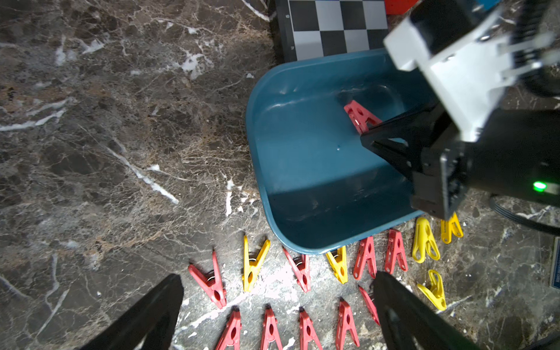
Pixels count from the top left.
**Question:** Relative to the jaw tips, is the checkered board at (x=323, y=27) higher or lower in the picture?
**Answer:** The checkered board at (x=323, y=27) is higher in the picture.

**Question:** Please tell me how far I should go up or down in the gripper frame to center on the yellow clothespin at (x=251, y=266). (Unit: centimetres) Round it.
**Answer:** You'd move 10 cm down.

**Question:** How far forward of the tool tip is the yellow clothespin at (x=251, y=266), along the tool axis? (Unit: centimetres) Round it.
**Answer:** 9 cm more.

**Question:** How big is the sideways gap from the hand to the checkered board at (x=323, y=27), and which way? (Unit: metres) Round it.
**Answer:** Just about 0.06 m right.

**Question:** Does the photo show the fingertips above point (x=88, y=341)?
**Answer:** Yes.

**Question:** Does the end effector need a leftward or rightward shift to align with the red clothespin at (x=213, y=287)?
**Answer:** Confirmed: left.

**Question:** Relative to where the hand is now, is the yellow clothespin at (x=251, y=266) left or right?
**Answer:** Left, no doubt.

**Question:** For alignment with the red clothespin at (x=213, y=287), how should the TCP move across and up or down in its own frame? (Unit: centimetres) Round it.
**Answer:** It's 7 cm left and 11 cm down.

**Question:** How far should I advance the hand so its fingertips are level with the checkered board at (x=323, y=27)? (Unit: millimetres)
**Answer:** Something like 206 mm.

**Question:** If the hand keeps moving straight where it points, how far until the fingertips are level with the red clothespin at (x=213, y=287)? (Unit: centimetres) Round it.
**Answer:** I'd say 7 cm.

